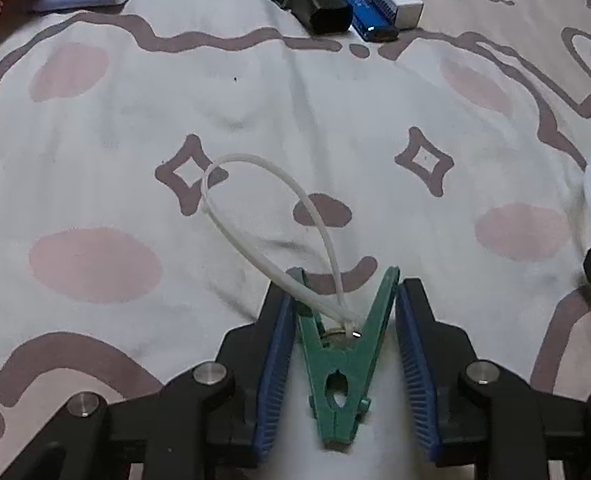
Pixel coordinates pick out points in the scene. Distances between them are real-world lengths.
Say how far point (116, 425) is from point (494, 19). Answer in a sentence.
That's roughly 33.3 centimetres.
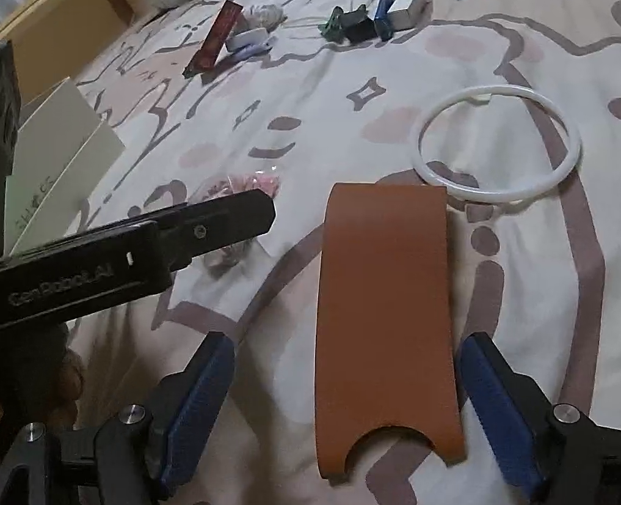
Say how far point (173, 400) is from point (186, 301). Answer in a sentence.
That's roughly 10.9 centimetres.
